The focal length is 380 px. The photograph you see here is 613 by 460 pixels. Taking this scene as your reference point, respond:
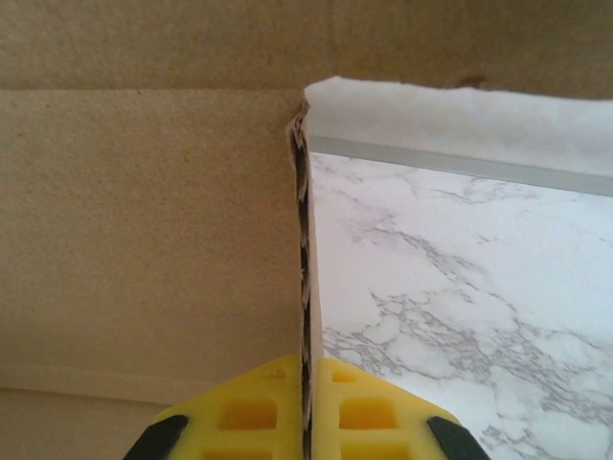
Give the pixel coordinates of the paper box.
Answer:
(144, 219)

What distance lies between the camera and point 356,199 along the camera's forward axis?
1.021 feet

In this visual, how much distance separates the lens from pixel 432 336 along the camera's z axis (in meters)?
0.240

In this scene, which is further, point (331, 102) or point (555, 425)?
point (331, 102)

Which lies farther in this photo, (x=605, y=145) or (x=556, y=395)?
(x=605, y=145)

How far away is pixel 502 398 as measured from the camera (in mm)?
217

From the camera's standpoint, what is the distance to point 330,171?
332mm

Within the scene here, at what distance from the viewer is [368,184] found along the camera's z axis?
0.320 meters

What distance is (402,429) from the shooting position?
6.1 centimetres

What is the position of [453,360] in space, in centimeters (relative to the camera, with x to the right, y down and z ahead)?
(9.1, 7.9, 23.1)

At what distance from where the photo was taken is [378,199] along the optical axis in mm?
310

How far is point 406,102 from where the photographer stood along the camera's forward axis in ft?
1.061

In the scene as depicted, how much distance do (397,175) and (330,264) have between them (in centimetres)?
10.4

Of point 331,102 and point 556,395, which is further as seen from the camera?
point 331,102

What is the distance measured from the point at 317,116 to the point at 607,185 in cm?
25.5

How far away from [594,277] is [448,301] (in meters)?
0.103

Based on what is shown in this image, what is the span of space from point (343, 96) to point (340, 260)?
154 millimetres

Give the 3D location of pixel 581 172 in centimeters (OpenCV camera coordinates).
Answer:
(23.5, -5.1, 31.9)
